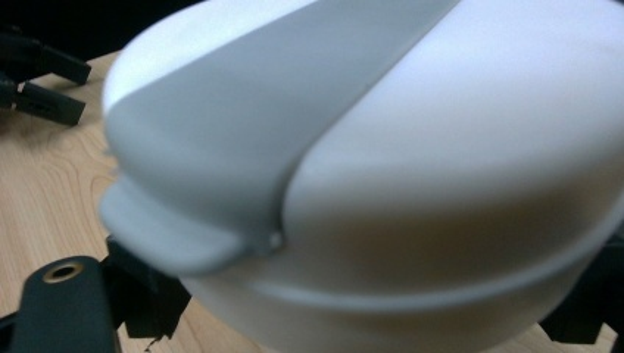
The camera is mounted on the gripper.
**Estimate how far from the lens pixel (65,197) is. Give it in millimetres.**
About 203 millimetres

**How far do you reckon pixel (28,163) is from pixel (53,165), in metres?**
About 0.022 metres

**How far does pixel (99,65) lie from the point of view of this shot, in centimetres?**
About 37.9 centimetres

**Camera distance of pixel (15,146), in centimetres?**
About 25.5 centimetres

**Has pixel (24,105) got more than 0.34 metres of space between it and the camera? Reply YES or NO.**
NO

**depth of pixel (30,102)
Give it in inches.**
About 9.7 inches

